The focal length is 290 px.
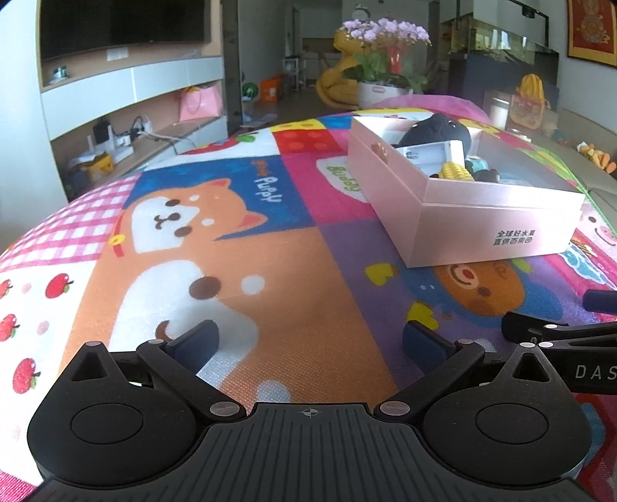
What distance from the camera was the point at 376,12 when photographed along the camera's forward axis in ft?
12.214

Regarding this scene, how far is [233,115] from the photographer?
2.295 metres

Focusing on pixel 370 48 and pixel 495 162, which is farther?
pixel 370 48

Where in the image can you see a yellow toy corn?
(457, 170)

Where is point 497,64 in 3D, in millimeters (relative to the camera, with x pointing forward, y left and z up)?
(1483, -1435, 1445)

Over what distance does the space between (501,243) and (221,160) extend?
0.338 m

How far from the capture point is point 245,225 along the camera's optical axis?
23.7 cm

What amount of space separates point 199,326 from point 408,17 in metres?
5.725

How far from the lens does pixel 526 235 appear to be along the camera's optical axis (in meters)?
0.185

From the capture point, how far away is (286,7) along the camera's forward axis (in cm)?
388.1

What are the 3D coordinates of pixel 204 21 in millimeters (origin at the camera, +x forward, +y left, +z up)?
(1538, 785, 1761)

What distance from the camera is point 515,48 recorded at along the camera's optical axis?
152.3 cm

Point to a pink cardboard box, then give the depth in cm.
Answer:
(496, 224), 17.5 cm

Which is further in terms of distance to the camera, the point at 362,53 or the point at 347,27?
the point at 362,53

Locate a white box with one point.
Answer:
(431, 153)

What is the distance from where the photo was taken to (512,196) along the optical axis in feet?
0.538

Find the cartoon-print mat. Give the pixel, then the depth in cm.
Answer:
(289,250), 21.1 cm

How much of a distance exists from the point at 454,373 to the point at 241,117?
281.8 centimetres

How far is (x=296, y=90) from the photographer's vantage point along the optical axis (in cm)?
444.4

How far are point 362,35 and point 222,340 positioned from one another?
1262 millimetres

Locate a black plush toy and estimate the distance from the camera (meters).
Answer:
(435,129), 0.256 meters

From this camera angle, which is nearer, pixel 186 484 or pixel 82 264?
pixel 186 484
